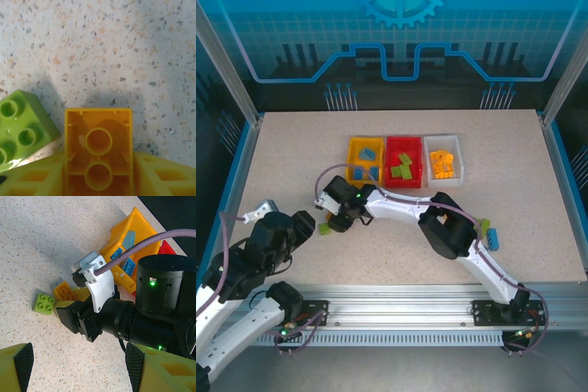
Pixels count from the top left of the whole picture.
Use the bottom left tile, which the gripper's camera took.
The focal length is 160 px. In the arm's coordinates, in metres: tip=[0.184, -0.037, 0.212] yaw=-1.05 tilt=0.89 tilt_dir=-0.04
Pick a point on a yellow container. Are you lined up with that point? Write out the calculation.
Yellow container: at (139, 220)
Going straight down, the gripper lands at: (11, 339)
Error right in the image ≈ 0.267 m
Error up in the image ≈ 0.299 m
Image right, in the arm's axes = (cos(yaw), sin(yaw)) = (cos(-1.05), sin(-1.05)) = (0.498, -0.867)
Image up, in the arm's axes = (-sin(yaw), cos(yaw)) = (0.867, 0.498)
Move = error right * image right + error up * image up = 0.267 * (0.498, -0.867) + 0.299 * (0.867, 0.498) = (0.392, -0.083) m
Goal = tip + move = (0.184, -0.037) + (0.392, -0.083) = (0.576, -0.120) m
Length of the move = sqrt(0.392^2 + (-0.083)^2) = 0.401 m
Lined up (within 0.02 m)? 0.401 >= 0.02, so no
